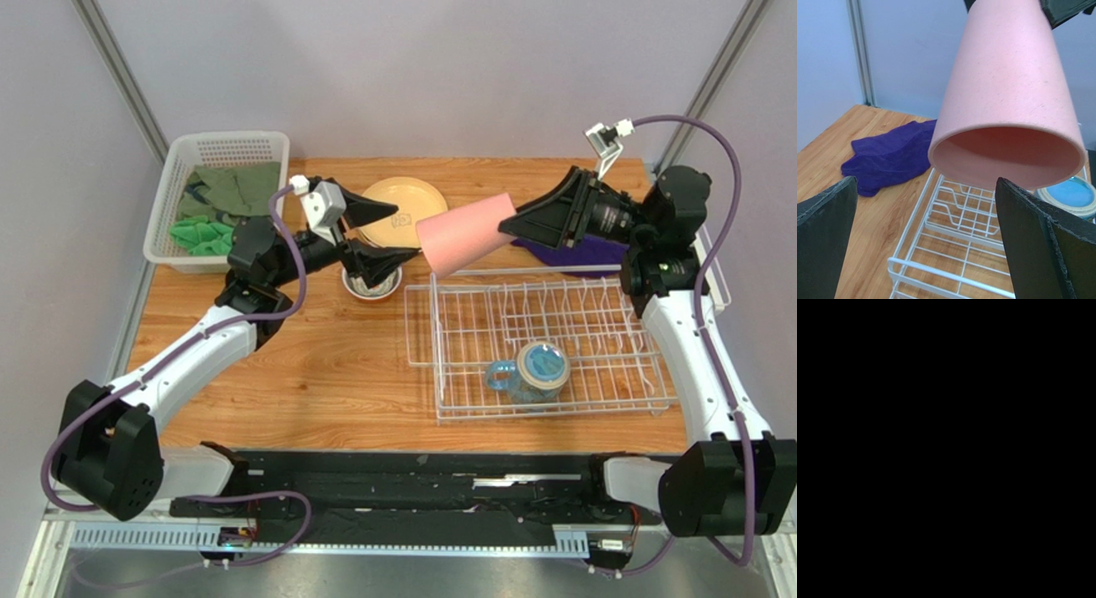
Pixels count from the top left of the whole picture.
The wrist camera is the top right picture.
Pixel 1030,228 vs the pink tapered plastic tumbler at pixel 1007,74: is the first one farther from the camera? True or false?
false
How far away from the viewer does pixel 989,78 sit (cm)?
14.6 centimetres
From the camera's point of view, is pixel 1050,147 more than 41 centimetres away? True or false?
false
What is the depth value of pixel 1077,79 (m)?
0.692 metres
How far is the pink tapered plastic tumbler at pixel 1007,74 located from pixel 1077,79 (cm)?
63.7 centimetres
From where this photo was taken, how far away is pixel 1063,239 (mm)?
77 millimetres
